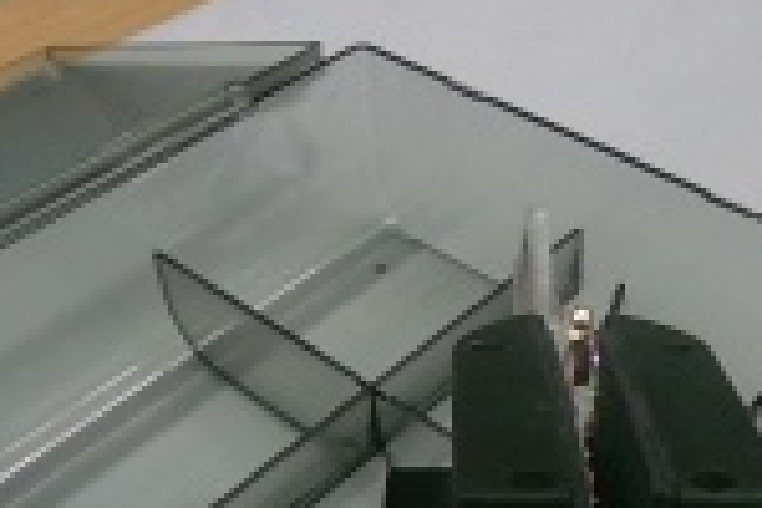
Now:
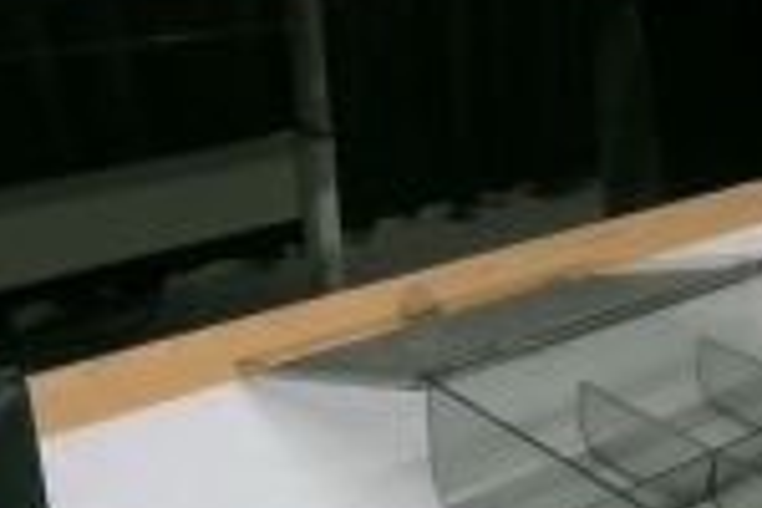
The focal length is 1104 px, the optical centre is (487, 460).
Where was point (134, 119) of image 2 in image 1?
out of view
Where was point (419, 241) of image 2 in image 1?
out of view
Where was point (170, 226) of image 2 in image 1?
out of view
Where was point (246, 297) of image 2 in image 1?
out of view
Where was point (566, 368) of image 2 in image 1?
out of view
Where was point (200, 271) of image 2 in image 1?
out of view
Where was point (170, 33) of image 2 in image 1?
out of view
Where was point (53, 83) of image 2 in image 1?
out of view
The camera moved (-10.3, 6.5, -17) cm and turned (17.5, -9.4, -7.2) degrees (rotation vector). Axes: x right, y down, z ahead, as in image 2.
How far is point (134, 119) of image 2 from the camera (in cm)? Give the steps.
In image 1: out of view, so can't triangulate
Depth ≈ 207.4 cm
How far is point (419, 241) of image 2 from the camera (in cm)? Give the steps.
In image 1: out of view, so can't triangulate
Depth ≈ 256.0 cm
